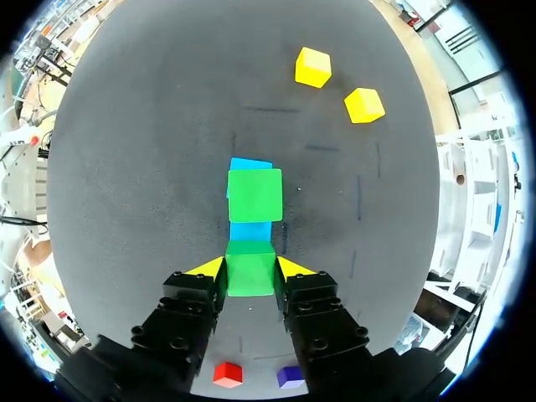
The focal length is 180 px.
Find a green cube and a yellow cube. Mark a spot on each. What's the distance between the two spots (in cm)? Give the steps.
Green cube: at (255, 190), depth: about 9.6 cm
Yellow cube: at (363, 104), depth: about 13.4 cm
Offset across the image: about 13.7 cm
Depth offset = 13.4 - 9.6 = 3.8 cm
Total distance = sqrt(offset across the image^2 + depth offset^2) = sqrt(13.7^2 + 3.8^2) = 14.2 cm
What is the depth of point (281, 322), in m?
0.161
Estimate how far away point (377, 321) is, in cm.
17.2
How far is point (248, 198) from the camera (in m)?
0.096
